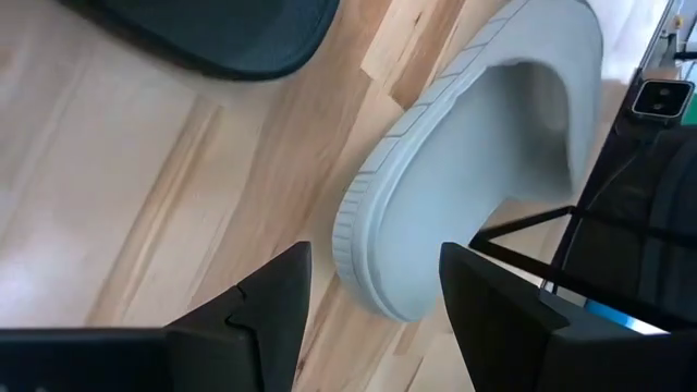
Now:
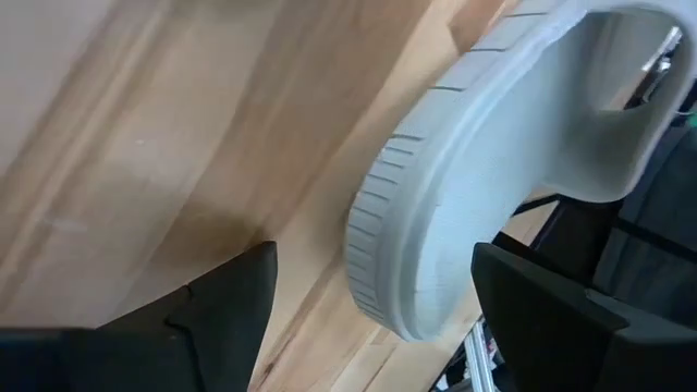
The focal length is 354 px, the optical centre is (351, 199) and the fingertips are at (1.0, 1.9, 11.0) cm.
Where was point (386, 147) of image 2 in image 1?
[354, 180]
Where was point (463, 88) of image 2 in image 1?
[402, 134]
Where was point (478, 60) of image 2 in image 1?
[414, 113]
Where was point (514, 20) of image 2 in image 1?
[440, 80]
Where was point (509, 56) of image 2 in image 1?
[429, 107]
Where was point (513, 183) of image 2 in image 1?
[480, 196]
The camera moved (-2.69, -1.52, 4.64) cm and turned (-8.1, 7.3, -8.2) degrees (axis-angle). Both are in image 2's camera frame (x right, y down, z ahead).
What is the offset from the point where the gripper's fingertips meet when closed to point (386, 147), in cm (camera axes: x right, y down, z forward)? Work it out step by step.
Same point in image 1: (354, 180)
Lens distortion: small
With the camera's turn undone = (354, 180) rotated by (8.1, -7.3, 8.2) degrees = (315, 126)
Shift in x = 315 - 386 = -71 px
Pixels from centre = 315 - 351 = -36 px
Depth = (focal length * move right - pixels from centre * move ahead) / shift = (354 * (-2.69) - (-36) * 4.64) / (-71) = (-952.26 - (-167.04)) / (-71) = -785.22 / (-71) = 11.1 cm
Right of the camera = (x - centre x) * depth / focal length = (386 - 351) * 11.1 / 354 = 1.1 cm
Down from the camera = (y - centre y) * depth / focal length = (147 - 199) * 11.1 / 354 = -1.6 cm
Offset = (right, down, depth) - fingertips = (1.1, -1.6, 11.1) - (1.0, 1.9, 11.0) = (0.1, -3.5, 0.1) cm
Is that point where the fingertips would close? no
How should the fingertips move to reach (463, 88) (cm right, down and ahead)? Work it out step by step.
Same point in image 1: (402, 134)
Lens distortion: small
With the camera's turn undone = (402, 134) rotated by (8.1, -7.3, 8.2) degrees = (370, 87)
Shift in x = 370 - 463 = -93 px
Pixels from centre = 370 - 351 = 19 px
Depth = (focal length * move right - pixels from centre * move ahead) / shift = (354 * (-2.69) - 19 * 4.64) / (-93) = (-952.26 - 88.16) / (-93) = -1040.42 / (-93) = 11.2 cm
Right of the camera = (x - centre x) * depth / focal length = (463 - 351) * 11.2 / 354 = 3.5 cm
Down from the camera = (y - centre y) * depth / focal length = (88 - 199) * 11.2 / 354 = -3.5 cm
Offset = (right, down, depth) - fingertips = (3.5, -3.5, 11.2) - (1.0, 1.9, 11.0) = (2.5, -5.4, 0.2) cm
Is that point where the fingertips would close? no
